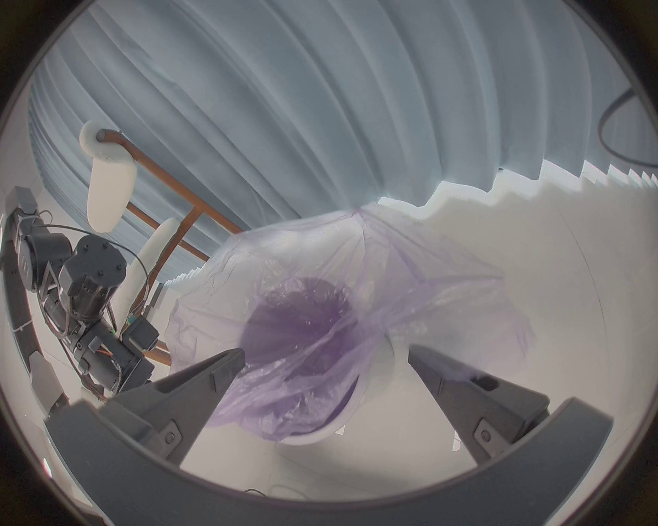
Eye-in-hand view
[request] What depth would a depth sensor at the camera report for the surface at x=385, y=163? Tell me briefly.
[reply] 447mm or so.
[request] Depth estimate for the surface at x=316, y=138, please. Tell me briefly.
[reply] About 358mm.
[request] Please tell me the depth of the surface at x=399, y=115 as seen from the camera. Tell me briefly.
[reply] The surface at x=399, y=115 sits about 291mm away.
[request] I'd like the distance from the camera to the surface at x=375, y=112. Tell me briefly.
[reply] Its depth is about 318mm.
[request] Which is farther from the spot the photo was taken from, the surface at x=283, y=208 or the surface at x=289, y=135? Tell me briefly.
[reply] the surface at x=283, y=208
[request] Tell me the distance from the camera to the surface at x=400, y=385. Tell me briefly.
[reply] Close to 305mm.
